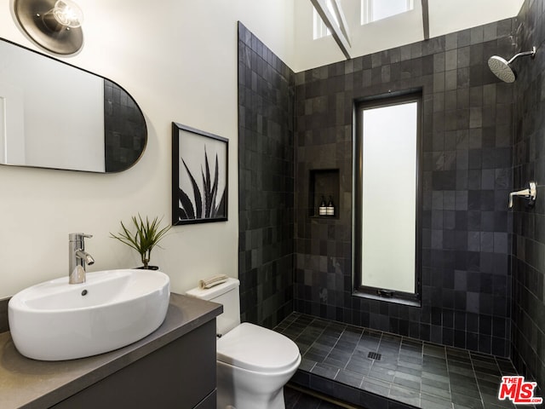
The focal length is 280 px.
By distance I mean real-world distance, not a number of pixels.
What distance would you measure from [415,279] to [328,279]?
2.52ft

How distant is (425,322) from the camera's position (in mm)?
2314

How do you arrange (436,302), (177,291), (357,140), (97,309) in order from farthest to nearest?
(357,140), (436,302), (177,291), (97,309)

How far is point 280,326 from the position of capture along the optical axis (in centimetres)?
257

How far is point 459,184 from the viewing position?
7.16ft

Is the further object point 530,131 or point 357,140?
point 357,140

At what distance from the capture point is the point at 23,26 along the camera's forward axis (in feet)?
3.31

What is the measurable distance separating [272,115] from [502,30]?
72.7 inches

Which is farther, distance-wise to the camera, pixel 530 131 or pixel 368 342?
pixel 368 342

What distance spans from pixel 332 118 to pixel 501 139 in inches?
52.5

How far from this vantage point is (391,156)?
256cm

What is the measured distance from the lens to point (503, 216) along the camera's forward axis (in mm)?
2061

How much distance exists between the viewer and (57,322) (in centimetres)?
72

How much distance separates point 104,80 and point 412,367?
101 inches

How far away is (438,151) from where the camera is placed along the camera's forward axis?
226 centimetres

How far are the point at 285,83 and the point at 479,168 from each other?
6.03ft

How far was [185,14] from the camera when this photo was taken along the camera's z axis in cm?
166

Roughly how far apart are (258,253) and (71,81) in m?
1.69

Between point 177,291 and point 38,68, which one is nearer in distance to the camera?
point 38,68

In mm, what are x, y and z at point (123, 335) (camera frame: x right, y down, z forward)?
(-443, 390, 821)

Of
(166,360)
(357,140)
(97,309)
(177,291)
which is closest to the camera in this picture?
(97,309)

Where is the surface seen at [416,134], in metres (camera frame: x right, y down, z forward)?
(1.28, -0.62, 2.45)

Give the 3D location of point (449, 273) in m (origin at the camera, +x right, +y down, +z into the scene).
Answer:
(1.43, 0.56, 2.23)
